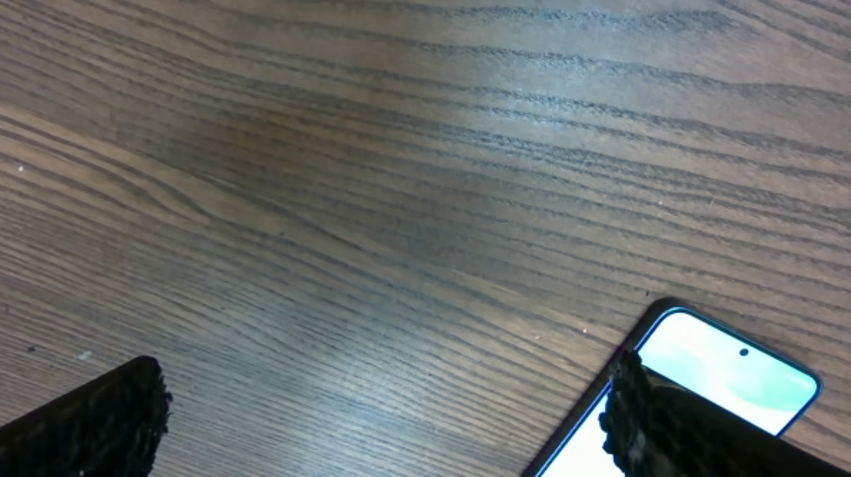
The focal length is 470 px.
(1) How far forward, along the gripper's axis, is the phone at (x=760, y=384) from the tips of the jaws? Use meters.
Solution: 0.066
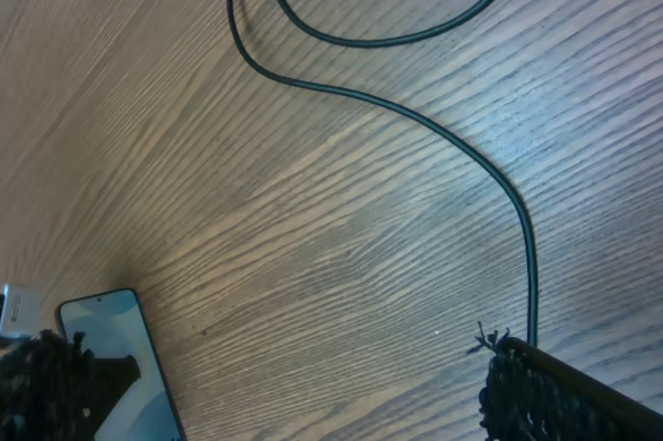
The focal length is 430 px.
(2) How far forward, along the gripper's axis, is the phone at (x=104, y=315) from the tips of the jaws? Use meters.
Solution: 0.227
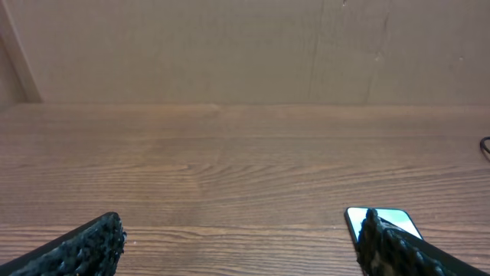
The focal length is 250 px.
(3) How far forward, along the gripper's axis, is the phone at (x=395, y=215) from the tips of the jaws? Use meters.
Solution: 0.158
